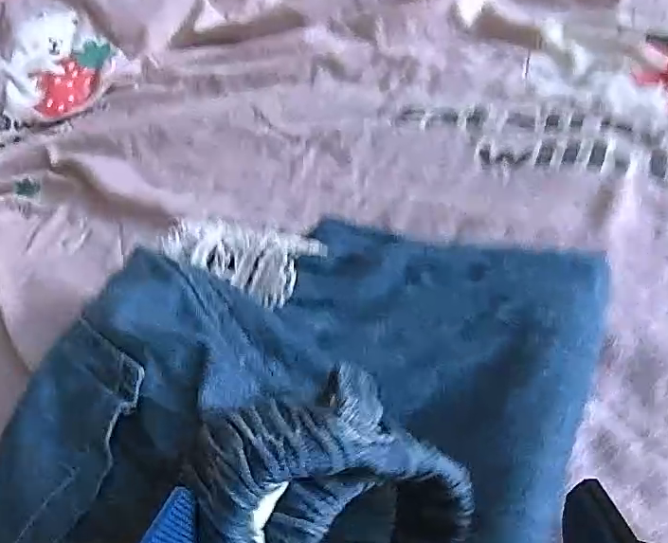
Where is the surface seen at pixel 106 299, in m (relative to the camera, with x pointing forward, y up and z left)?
(0.194, -0.008, 0.080)

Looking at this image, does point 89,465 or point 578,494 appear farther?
point 89,465

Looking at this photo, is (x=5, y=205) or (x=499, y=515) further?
(x=5, y=205)

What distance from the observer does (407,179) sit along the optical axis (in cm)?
27.0

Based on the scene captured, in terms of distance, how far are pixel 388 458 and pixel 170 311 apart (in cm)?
9.0

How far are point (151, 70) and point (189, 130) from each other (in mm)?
190

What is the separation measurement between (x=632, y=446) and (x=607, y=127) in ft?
0.563

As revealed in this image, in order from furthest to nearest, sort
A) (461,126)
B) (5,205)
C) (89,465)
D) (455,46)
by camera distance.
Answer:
(5,205)
(455,46)
(461,126)
(89,465)

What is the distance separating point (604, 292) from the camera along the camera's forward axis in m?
0.162

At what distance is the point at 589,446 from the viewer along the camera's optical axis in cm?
14.4

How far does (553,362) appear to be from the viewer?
0.144m

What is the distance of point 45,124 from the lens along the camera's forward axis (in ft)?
1.800

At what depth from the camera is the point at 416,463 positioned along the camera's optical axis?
0.115 metres

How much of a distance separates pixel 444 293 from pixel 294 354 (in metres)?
0.048

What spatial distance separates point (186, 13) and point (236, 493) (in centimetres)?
57.9

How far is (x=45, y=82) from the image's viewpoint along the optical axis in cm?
53.9

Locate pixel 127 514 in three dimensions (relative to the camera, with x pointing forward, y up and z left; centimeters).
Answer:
(13.2, -6.0, 5.3)

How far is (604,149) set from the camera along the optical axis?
24.2cm

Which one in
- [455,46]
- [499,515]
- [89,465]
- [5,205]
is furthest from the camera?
[5,205]

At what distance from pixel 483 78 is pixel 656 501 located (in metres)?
0.262

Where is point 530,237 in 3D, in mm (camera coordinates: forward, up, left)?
(215, 14, -75)

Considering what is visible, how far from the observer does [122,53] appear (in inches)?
22.60

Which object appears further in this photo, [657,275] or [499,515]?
[657,275]
